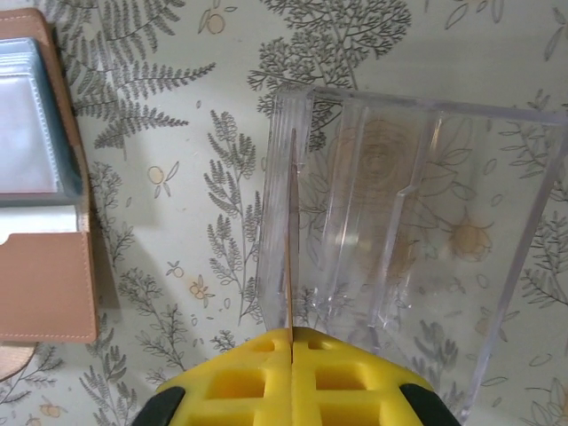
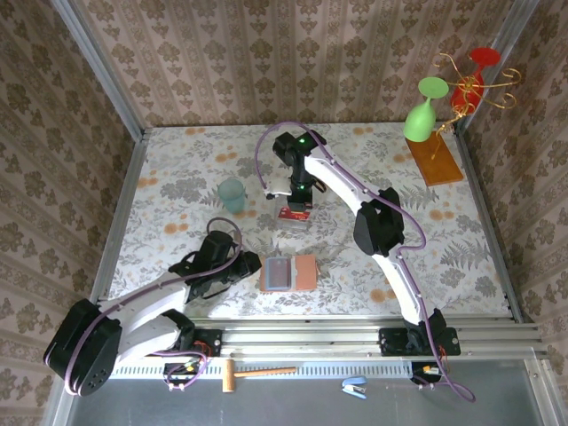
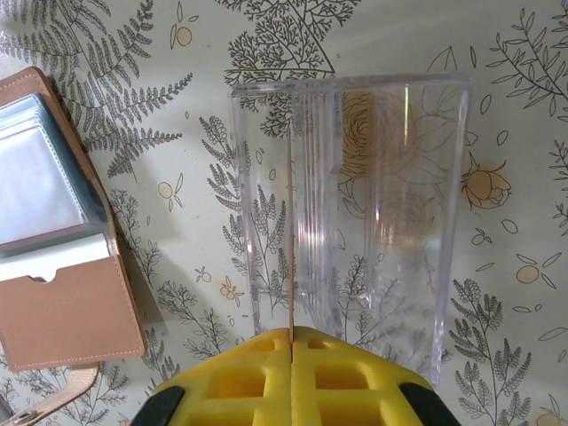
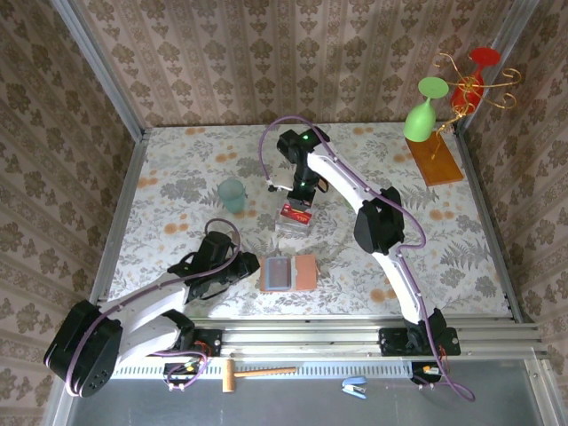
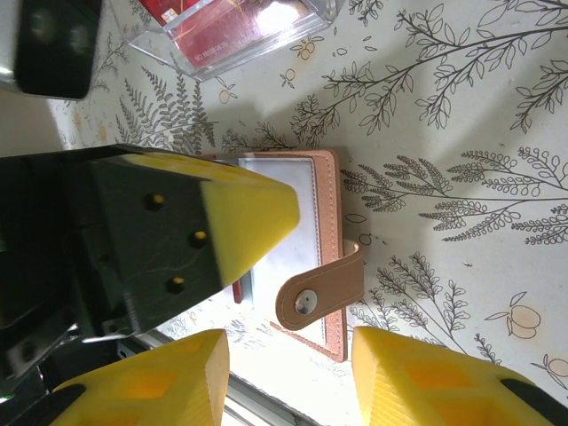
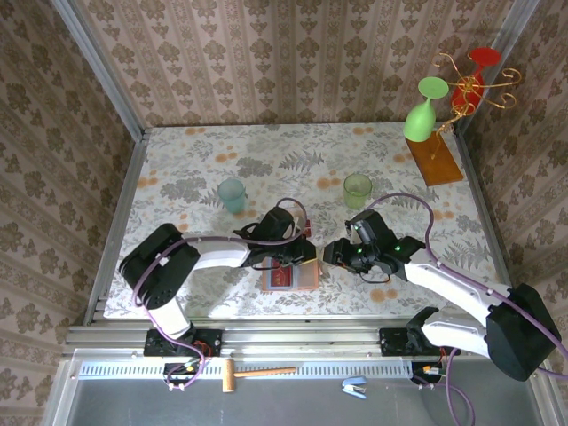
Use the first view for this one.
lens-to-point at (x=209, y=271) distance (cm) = 18.1
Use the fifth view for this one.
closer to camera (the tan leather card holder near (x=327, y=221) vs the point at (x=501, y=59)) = point at (x=501, y=59)
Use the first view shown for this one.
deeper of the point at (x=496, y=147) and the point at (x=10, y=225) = point at (x=10, y=225)
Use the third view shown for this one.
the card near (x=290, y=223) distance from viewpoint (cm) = 16.6
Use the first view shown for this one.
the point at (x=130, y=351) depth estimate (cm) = 20.4
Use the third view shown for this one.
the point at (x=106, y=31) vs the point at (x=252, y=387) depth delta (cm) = 8.6
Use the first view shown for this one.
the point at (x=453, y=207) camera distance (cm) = 15.4
